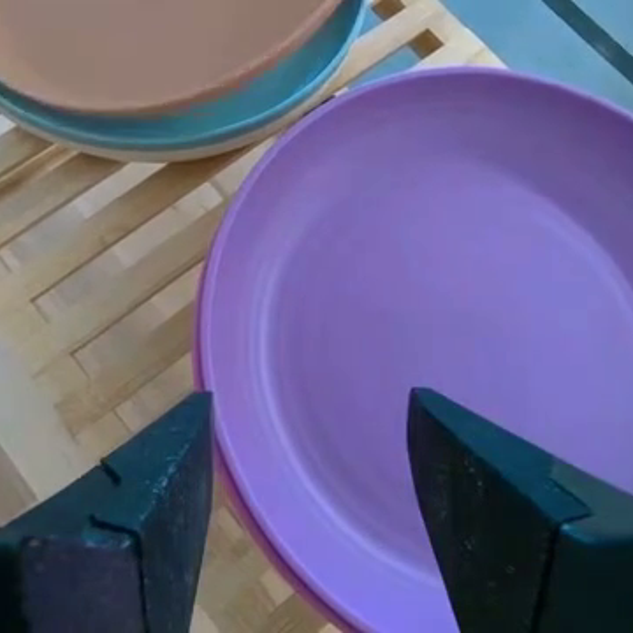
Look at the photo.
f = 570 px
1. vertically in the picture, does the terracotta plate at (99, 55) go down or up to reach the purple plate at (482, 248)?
down
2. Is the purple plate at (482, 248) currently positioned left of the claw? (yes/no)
no
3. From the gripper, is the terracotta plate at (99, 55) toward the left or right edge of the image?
left
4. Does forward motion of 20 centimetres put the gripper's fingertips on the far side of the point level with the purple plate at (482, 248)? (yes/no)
yes
